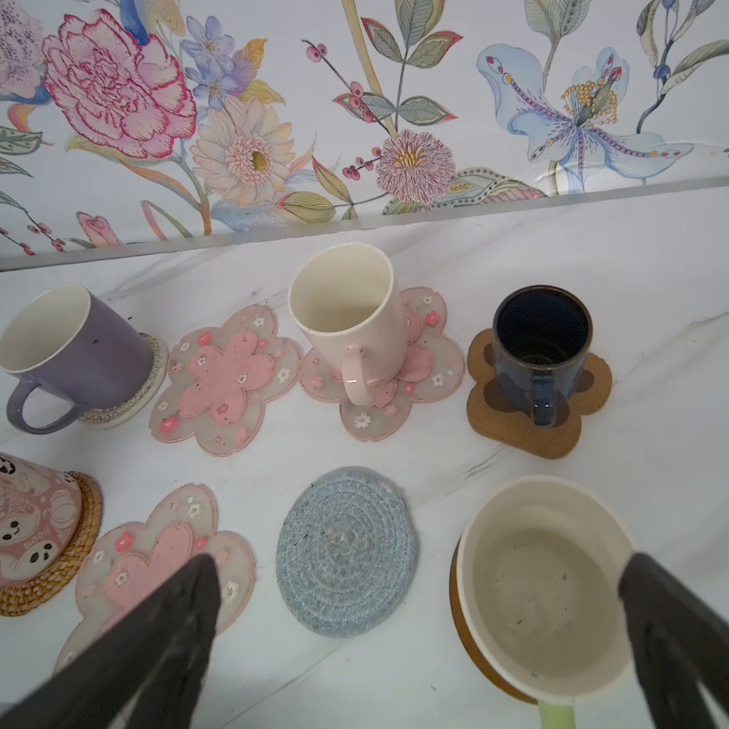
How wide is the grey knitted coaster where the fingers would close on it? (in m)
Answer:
approximately 0.11 m
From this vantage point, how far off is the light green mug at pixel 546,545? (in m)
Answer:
approximately 0.27 m
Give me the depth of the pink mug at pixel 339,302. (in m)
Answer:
approximately 0.34 m
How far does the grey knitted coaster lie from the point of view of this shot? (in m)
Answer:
approximately 0.30 m
